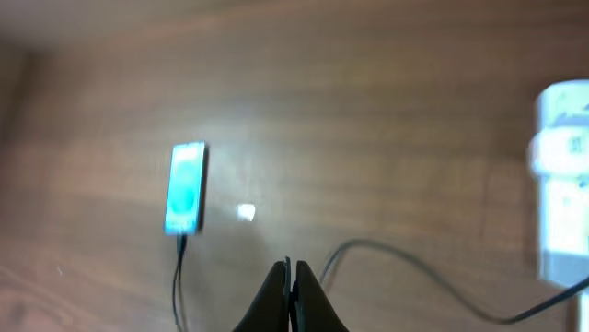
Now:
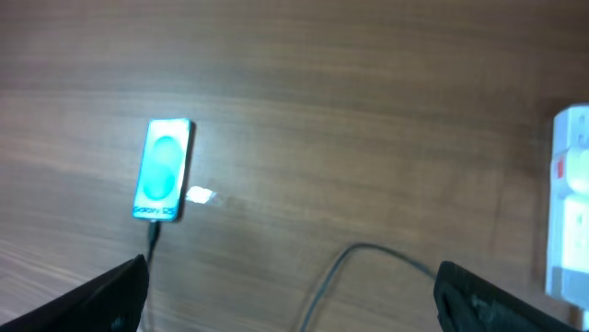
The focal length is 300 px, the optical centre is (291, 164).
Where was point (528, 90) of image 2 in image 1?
[509, 76]
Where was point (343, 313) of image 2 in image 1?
[342, 306]
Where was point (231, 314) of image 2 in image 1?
[245, 311]
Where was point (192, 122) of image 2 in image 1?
[206, 144]
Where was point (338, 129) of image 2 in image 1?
[327, 137]
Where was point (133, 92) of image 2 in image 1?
[159, 126]
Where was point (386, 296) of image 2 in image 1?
[380, 289]
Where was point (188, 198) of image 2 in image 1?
[206, 213]
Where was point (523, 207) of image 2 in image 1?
[511, 193]
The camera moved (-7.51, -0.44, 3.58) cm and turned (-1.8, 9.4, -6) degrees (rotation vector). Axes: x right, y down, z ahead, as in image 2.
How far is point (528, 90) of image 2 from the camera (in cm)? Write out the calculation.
In image 1: (509, 76)
Lens distortion: small
Without the rotation = (509, 76) rotated by (1.8, -9.4, 6) degrees = (450, 94)
Parallax in x = 450 - 528 = -78 px
Pixels from centre = 450 - 291 = 159 px
Depth = (focal length · move right - pixels from centre · move ahead) / parallax = (300 · (-7.51) - 159 · 3.58) / (-78) = (-2253 - 569.22) / (-78) = -2822.22 / (-78) = 36.2 cm
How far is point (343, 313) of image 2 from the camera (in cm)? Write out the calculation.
In image 1: (342, 306)
Lens distortion: small
Without the rotation = (342, 306) rotated by (1.8, -9.4, 6) degrees = (278, 295)
Parallax in x = 278 - 343 = -65 px
Pixels from centre = 278 - 291 = -13 px
Depth = (focal length · move right - pixels from centre · move ahead) / parallax = (300 · (-7.51) - (-13) · 3.58) / (-65) = (-2253 - (-46.54)) / (-65) = -2206.46 / (-65) = 33.9 cm
